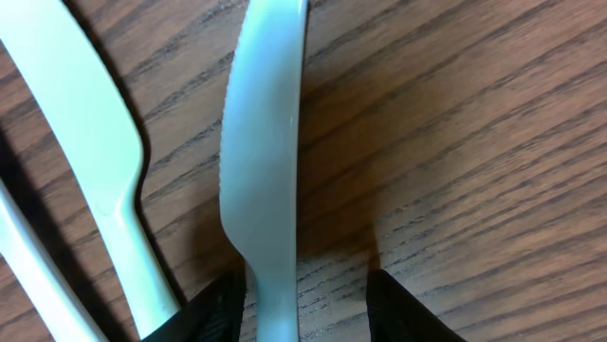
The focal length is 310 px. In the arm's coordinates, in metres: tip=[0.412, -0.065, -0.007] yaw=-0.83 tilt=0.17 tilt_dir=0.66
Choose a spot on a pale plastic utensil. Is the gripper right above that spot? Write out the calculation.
Pale plastic utensil: pixel (258, 160)
Where the gripper would land: (300, 283)
Gap right in the picture ~ -0.012 m
Gap up in the picture ~ 0.039 m
Picture right, in the arm's axes = (cos(yaw), sin(yaw)) = (cos(-0.83), sin(-0.83)) = (0.675, -0.738)
Picture up, in the arm's axes = (-sin(yaw), cos(yaw)) = (0.738, 0.675)
Move = gap right * picture right + gap up * picture up = -0.012 * (0.675, -0.738) + 0.039 * (0.738, 0.675) = (0.021, 0.035) m
Target = tip + move = (0.412, -0.065) + (0.021, 0.035) = (0.433, -0.030) m
Length of the move = sqrt(0.021**2 + 0.035**2) = 0.041 m
Lined up (within 0.02 m)? 0.041 >= 0.02, so no
